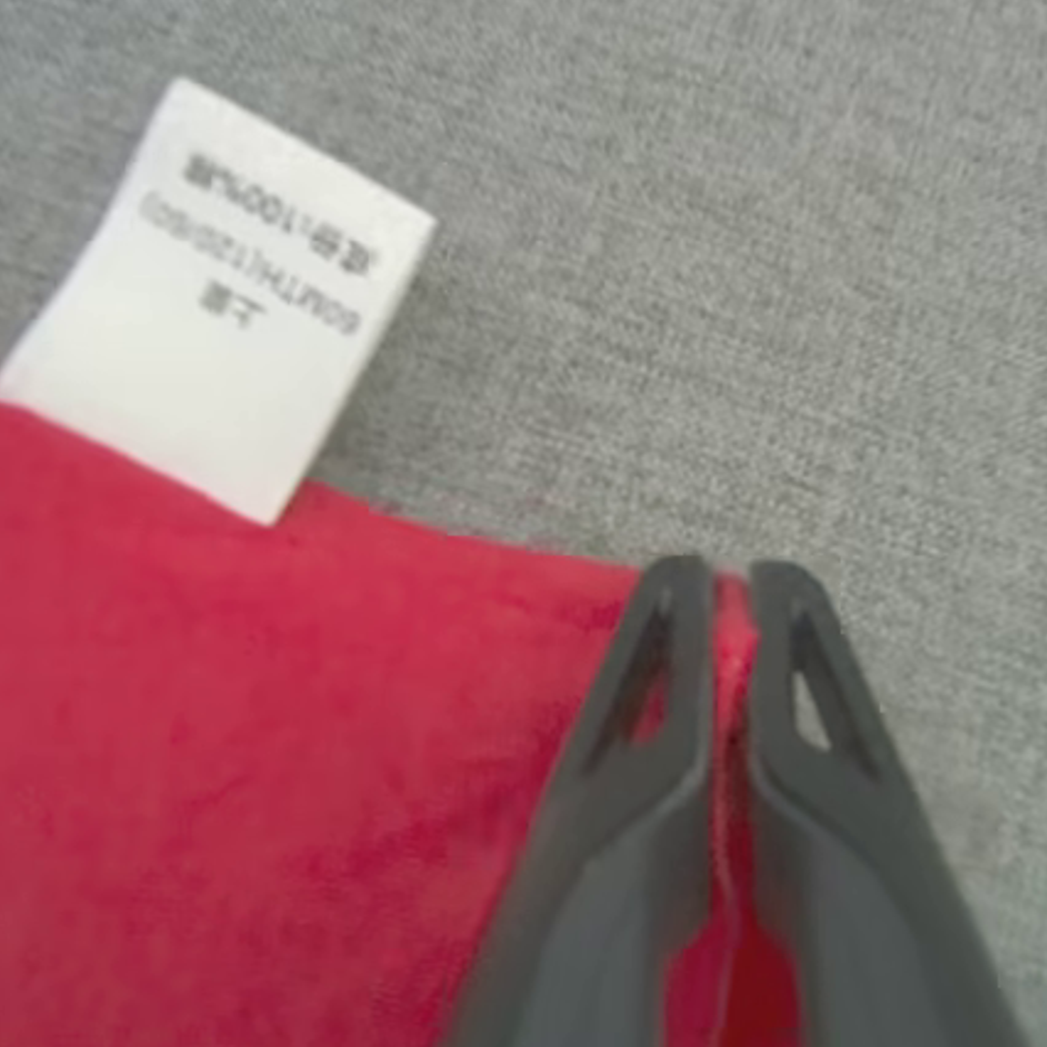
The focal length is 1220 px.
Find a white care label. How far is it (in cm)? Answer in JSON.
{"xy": [197, 345], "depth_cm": 10.9}
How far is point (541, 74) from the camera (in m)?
0.139
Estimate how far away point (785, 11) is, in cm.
14.8
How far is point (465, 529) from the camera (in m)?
0.120
